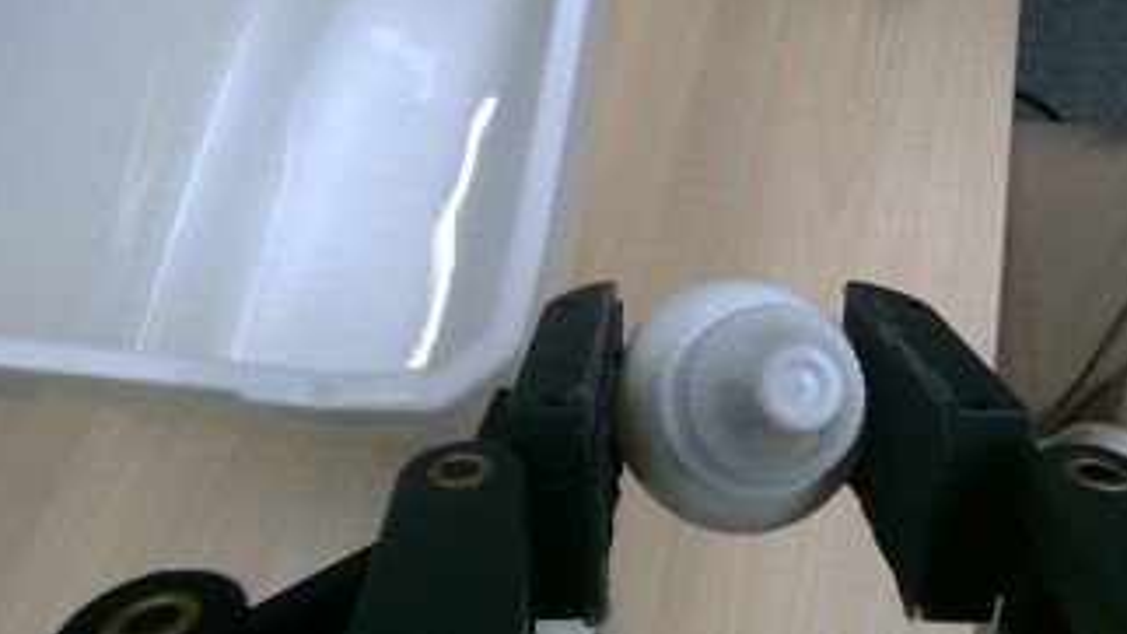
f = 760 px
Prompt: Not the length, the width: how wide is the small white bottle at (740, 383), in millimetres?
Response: 28 millimetres

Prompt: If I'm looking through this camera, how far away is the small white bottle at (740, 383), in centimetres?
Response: 8.0 centimetres

